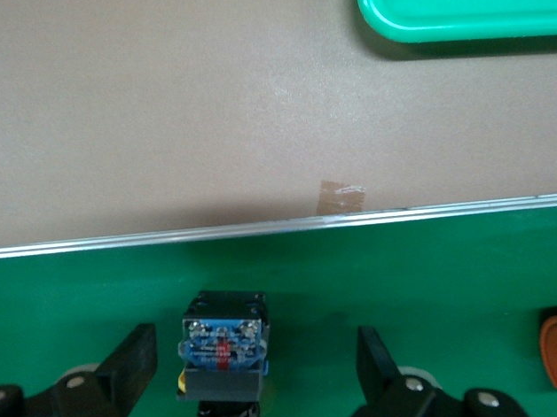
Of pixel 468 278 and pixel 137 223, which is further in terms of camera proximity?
pixel 137 223

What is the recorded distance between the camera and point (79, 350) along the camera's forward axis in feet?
0.568

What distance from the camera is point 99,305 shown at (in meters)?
0.169

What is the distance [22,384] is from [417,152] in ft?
0.850

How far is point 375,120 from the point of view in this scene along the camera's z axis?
8.56 inches

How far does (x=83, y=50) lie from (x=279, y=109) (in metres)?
0.131

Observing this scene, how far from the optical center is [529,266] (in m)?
0.157

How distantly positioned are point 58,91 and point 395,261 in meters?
0.231

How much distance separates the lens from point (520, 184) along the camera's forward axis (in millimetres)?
219

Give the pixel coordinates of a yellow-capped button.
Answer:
(222, 349)

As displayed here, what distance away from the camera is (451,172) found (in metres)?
0.220

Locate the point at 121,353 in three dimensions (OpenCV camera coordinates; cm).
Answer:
(-5.7, 5.3, 12.3)

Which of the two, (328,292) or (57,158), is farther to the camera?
(57,158)

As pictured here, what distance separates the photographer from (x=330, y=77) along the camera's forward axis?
0.215m

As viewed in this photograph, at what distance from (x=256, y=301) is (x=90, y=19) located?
20.5cm

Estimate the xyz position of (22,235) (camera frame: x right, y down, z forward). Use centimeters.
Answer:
(-17.9, 1.9, 24.0)

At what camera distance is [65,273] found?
6.61 inches
